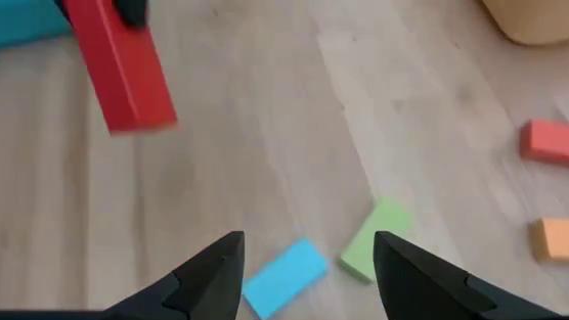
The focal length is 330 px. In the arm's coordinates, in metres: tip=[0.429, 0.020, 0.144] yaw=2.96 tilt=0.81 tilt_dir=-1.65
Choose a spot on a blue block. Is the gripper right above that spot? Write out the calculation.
Blue block: pixel (297, 269)
Where the gripper would land: (313, 296)
Error right in the picture: about -0.010 m
Error up in the picture: about 0.017 m
Picture right, in the arm's axes = (cos(yaw), sin(yaw)) = (cos(2.96), sin(2.96)) = (-0.984, 0.181)
Picture up, in the arm's axes = (-sin(yaw), cos(yaw)) = (-0.181, -0.984)
Move = error right * picture right + error up * picture up = -0.010 * (-0.984, 0.181) + 0.017 * (-0.181, -0.984) = (0.007, -0.019) m
New position = tip + move = (0.429, 0.020) + (0.007, -0.019) = (0.436, 0.001) m
Length of the move = sqrt(0.007^2 + (-0.019)^2) = 0.02025 m
Lined up (within 0.02 m)? 0.02025 >= 0.02, so no
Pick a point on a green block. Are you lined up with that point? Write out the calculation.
Green block: pixel (390, 219)
Where the gripper would land: (313, 296)
Error right in the picture: about 0.060 m
Error up in the picture: about 0.054 m
Picture right, in the arm's axes = (cos(yaw), sin(yaw)) = (cos(2.96), sin(2.96)) = (-0.984, 0.181)
Picture up, in the arm's axes = (-sin(yaw), cos(yaw)) = (-0.181, -0.984)
Move = error right * picture right + error up * picture up = 0.060 * (-0.984, 0.181) + 0.054 * (-0.181, -0.984) = (-0.069, -0.042) m
New position = tip + move = (0.429, 0.020) + (-0.069, -0.042) = (0.360, -0.022) m
Length of the move = sqrt((-0.069)^2 + (-0.042)^2) = 0.081 m
Lined up (within 0.02 m)? 0.081 >= 0.02, so no
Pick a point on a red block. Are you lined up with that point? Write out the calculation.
Red block: pixel (122, 59)
Where the gripper would land: (313, 296)
Error right in the picture: about -0.066 m
Error up in the picture: about 0.065 m
Picture right, in the arm's axes = (cos(yaw), sin(yaw)) = (cos(2.96), sin(2.96)) = (-0.984, 0.181)
Picture up, in the arm's axes = (-sin(yaw), cos(yaw)) = (-0.181, -0.984)
Move = error right * picture right + error up * picture up = -0.066 * (-0.984, 0.181) + 0.065 * (-0.181, -0.984) = (0.053, -0.076) m
New position = tip + move = (0.429, 0.020) + (0.053, -0.076) = (0.482, -0.056) m
Length of the move = sqrt(0.053^2 + (-0.076)^2) = 0.093 m
Lined up (within 0.02 m)? 0.093 >= 0.02, so no
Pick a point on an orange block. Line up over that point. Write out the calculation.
Orange block: pixel (565, 239)
Where the gripper would land: (313, 296)
Error right in the picture: about 0.180 m
Error up in the picture: about 0.035 m
Picture right, in the arm's axes = (cos(yaw), sin(yaw)) = (cos(2.96), sin(2.96)) = (-0.984, 0.181)
Picture up, in the arm's axes = (-sin(yaw), cos(yaw)) = (-0.181, -0.984)
Move = error right * picture right + error up * picture up = 0.180 * (-0.984, 0.181) + 0.035 * (-0.181, -0.984) = (-0.183, -0.002) m
New position = tip + move = (0.429, 0.020) + (-0.183, -0.002) = (0.246, 0.018) m
Length of the move = sqrt((-0.183)^2 + (-0.002)^2) = 0.183 m
Lined up already (within 0.02 m)? 0.183 >= 0.02, so no
